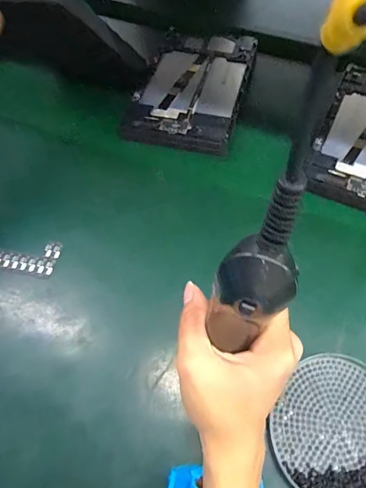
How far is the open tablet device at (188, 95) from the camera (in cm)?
53.1
